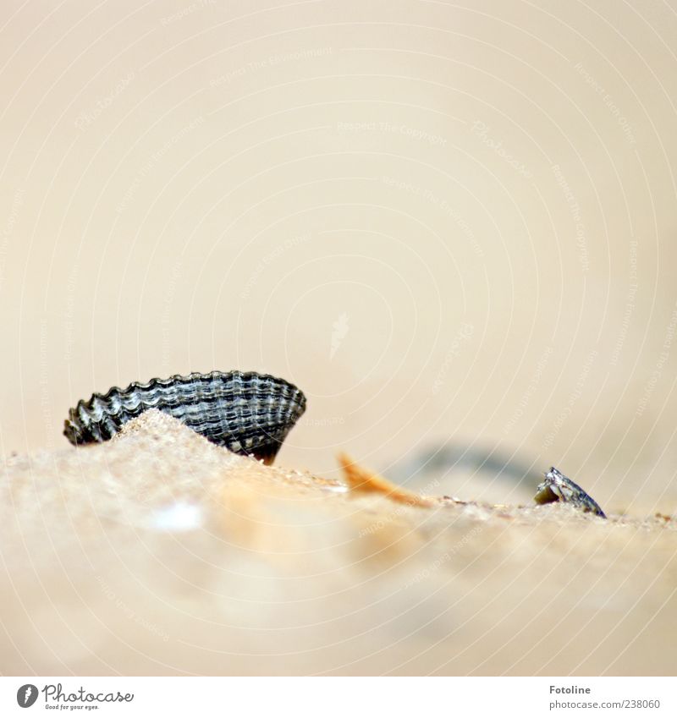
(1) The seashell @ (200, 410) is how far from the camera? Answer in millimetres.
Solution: 123 millimetres
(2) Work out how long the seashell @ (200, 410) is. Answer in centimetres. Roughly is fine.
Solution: 3 centimetres
